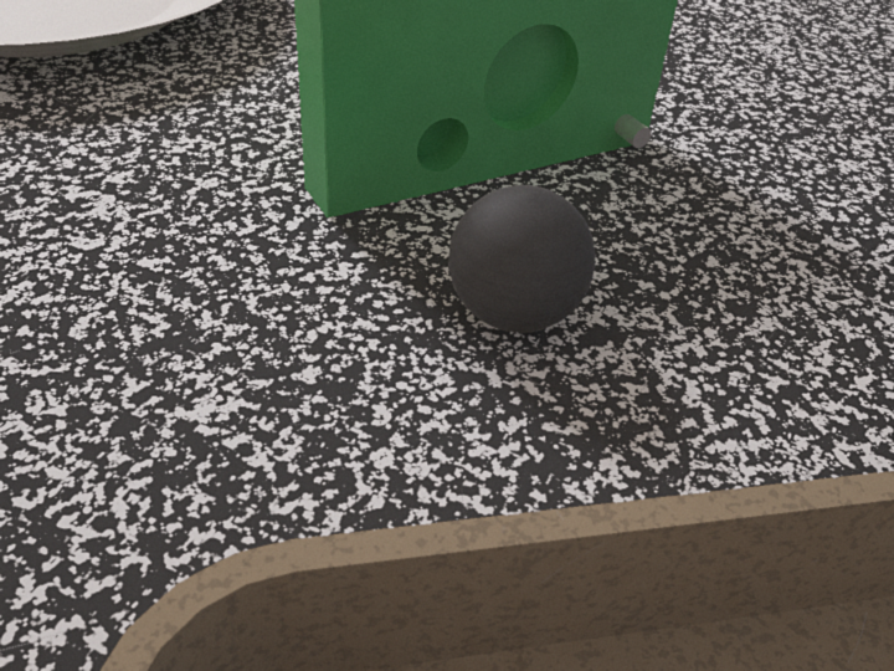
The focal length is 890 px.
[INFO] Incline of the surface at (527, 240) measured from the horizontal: 39°
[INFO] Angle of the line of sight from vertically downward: 49°
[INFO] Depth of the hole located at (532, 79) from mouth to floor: 8 millimeters
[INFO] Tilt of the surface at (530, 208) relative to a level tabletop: 12°
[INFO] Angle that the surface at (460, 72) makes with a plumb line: 0°
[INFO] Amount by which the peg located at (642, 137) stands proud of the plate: 12 millimeters
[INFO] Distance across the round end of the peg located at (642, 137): 9 millimeters
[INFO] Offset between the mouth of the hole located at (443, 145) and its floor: 12 millimeters
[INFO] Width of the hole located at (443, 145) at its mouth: 21 millimeters
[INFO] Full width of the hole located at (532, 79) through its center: 39 millimeters
